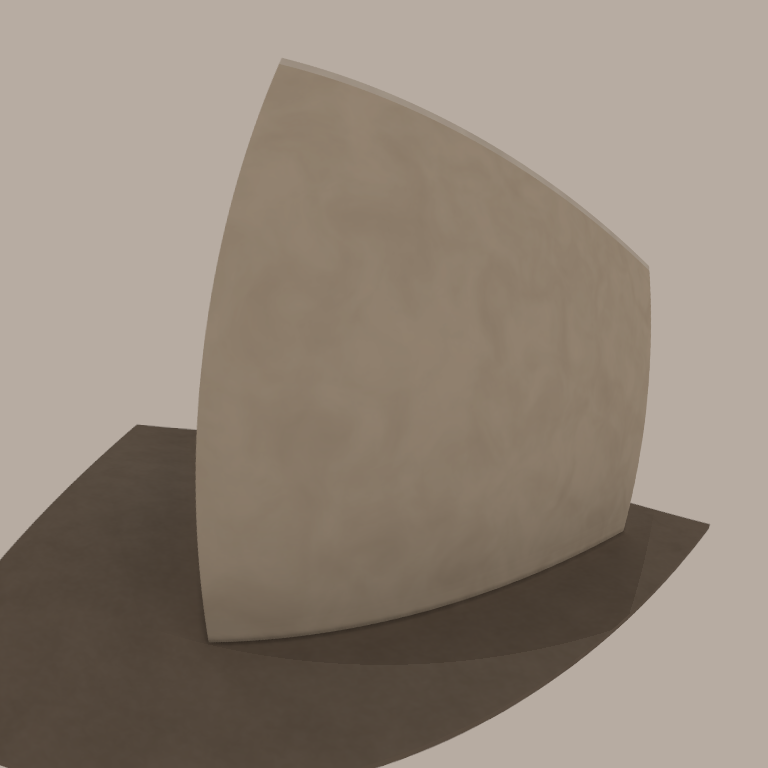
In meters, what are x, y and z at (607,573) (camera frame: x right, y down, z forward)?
(1.624, 1.377, 1.990)

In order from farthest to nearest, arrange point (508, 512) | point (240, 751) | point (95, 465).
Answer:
point (95, 465)
point (508, 512)
point (240, 751)

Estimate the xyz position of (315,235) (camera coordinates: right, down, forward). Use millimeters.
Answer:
(-265, -575, 1286)

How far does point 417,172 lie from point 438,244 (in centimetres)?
37.3

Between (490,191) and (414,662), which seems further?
(490,191)

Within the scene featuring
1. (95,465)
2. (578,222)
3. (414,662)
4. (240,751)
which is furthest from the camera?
(95,465)

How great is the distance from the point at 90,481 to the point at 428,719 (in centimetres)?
327.9

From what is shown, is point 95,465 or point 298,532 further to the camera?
point 95,465

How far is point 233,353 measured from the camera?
1179 mm

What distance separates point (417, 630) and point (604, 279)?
2.64 metres

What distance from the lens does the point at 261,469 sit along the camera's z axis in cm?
124.5

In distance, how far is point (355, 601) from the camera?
4.775ft

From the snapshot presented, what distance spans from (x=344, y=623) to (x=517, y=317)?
5.876 feet

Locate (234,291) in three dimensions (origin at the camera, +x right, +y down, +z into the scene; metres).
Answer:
(-0.530, -0.328, 1.164)

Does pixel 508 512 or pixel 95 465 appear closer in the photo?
pixel 508 512

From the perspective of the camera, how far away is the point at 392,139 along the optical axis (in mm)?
1407

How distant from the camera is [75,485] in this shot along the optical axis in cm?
224.6

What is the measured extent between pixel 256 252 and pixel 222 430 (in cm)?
65.4

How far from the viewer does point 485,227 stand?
1680mm

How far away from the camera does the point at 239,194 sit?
1135 millimetres

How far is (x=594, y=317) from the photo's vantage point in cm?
220.1

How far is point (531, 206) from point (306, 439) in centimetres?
182.6

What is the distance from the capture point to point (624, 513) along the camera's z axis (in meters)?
2.73
